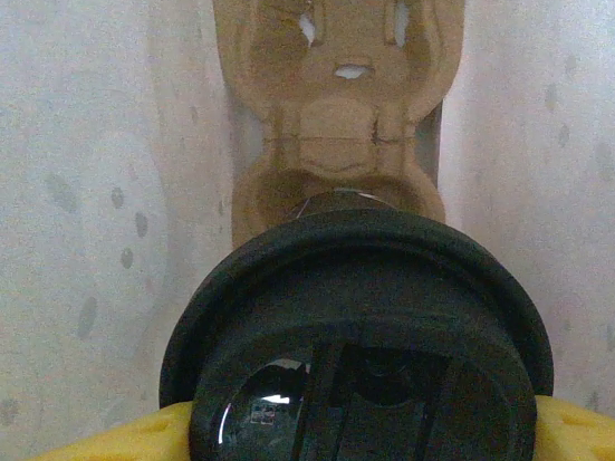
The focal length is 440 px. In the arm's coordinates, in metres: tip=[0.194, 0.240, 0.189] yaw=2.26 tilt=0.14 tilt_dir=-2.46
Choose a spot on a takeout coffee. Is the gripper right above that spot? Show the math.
Takeout coffee: pixel (363, 383)
Where the gripper would land: (363, 425)
Error right in the image ≈ 0.000 m
Error up in the image ≈ 0.018 m
Image right, in the arm's axes = (cos(yaw), sin(yaw)) = (cos(2.26), sin(2.26)) = (-0.636, 0.772)
Image up, in the arm's axes = (-sin(yaw), cos(yaw)) = (-0.772, -0.636)
Move = error right × image right + error up × image up = 0.000 × (-0.636, 0.772) + 0.018 × (-0.772, -0.636) = (-0.014, -0.011) m
Target = tip + move = (0.194, 0.240) + (-0.014, -0.011) = (0.180, 0.229) m
Length of the move = √((-0.014)² + (-0.011)²) = 0.018 m
Lined up (within 0.02 m)? 0.018 < 0.02, so yes
